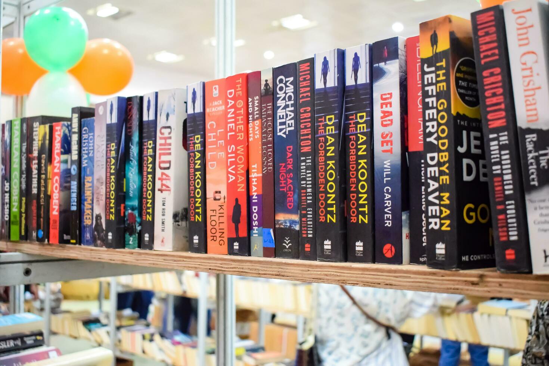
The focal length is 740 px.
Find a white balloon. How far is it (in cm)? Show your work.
Position in the image: (55, 95)
Opposite edges: (26, 104), (83, 87)
Size in the image = sqrt((83 - 26)**2 + (104 - 87)**2) = 59 px
Physical size ~ 21.7 cm
Distance from the camera = focal length * physical size / size in the image = 740 * 21.7 / 59 = 272.2 cm
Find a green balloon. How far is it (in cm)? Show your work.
Position in the image: (55, 38)
Opposite edges: (47, 8), (65, 70)
Size in the image = sqrt((65 - 47)**2 + (70 - 8)**2) = 65 px
Physical size ~ 23.9 cm
Distance from the camera = focal length * physical size / size in the image = 740 * 23.9 / 65 = 272.1 cm
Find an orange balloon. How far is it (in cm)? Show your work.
Position in the image: (104, 67)
Opposite edges: (79, 81), (129, 52)
Size in the image = sqrt((129 - 79)**2 + (81 - 52)**2) = 58 px
Physical size ~ 23.4 cm
Distance from the camera = focal length * physical size / size in the image = 740 * 23.4 / 58 = 298.6 cm
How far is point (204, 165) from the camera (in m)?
1.811
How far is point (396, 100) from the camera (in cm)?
153.0
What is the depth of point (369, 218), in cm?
154.1
